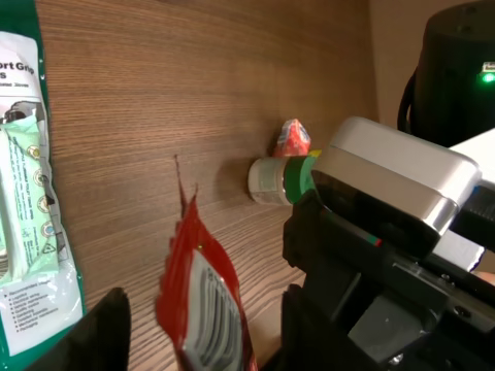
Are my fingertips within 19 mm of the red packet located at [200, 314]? no
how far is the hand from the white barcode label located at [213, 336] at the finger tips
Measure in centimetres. 2.9 cm from the fingertips.
